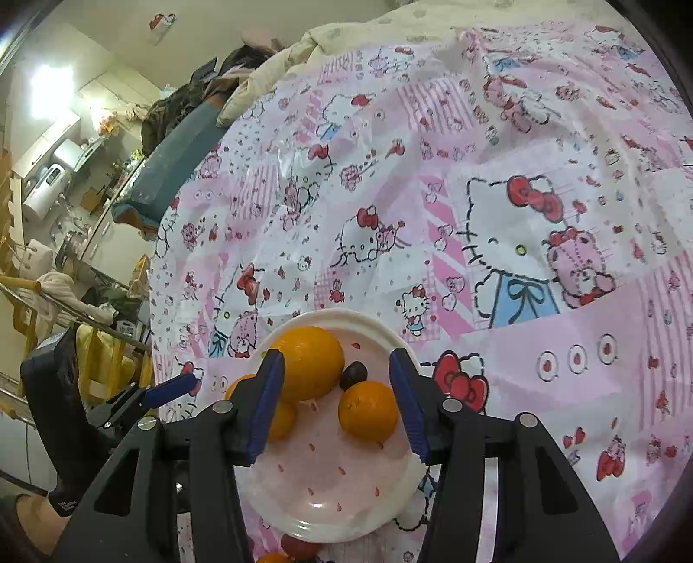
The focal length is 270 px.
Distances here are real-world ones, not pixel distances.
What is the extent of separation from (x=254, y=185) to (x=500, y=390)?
0.434 meters

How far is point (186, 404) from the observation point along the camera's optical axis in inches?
11.22

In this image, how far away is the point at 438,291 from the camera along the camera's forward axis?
0.629 ft

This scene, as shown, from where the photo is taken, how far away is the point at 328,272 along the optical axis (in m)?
0.245

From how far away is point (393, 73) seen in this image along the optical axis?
14.27 inches

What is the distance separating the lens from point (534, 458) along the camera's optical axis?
47mm

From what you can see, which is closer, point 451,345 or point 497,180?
point 451,345

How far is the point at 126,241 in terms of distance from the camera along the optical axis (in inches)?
73.91

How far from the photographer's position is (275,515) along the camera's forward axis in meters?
0.159

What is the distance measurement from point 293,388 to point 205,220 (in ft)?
1.208

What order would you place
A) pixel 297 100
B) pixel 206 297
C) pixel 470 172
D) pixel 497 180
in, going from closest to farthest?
pixel 497 180
pixel 470 172
pixel 206 297
pixel 297 100

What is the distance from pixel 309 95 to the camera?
412 mm

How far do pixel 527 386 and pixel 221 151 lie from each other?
57.5 cm

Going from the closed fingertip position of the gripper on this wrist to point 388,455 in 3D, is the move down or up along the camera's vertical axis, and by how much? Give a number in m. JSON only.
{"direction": "down", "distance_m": 0.085}

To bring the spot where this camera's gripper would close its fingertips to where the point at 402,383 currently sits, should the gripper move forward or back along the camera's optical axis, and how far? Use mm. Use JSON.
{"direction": "back", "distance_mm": 34}

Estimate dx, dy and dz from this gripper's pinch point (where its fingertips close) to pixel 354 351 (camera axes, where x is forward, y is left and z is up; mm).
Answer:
(83, -13, -15)

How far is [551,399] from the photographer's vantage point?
10.9 centimetres

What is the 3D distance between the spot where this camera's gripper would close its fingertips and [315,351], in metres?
0.066

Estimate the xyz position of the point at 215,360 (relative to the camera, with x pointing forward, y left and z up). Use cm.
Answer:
(29.7, 14.8, -8.8)

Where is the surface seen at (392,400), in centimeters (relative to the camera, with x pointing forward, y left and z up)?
(16.7, -3.8, -7.6)

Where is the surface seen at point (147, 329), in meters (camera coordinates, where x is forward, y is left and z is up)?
(1.610, 1.406, -0.303)

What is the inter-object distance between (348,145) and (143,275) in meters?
2.034

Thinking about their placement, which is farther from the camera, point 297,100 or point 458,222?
point 297,100

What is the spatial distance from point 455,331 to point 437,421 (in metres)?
0.112

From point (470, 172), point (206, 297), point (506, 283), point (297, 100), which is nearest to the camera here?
point (506, 283)

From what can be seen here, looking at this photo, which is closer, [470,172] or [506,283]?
[506,283]

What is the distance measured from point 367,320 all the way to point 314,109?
0.380 metres
